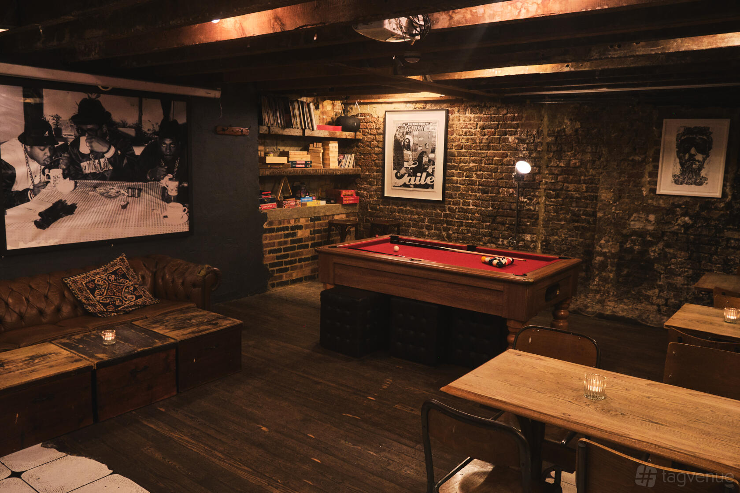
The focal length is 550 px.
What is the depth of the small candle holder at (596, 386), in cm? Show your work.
Opposite edges: (594, 373), (594, 399)
Physical span: about 9.4 cm
Span in pixels = 399 - 373 = 26 px
Distance from the camera = focal length * physical span / span in pixels = 550 * 9.4 / 26 = 198.8 cm
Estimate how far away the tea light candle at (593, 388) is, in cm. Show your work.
Opposite edges: (594, 373), (594, 399)
Physical span: about 9.4 cm
Span in pixels = 399 - 373 = 26 px
Distance from the camera = focal length * physical span / span in pixels = 550 * 9.4 / 26 = 198.8 cm
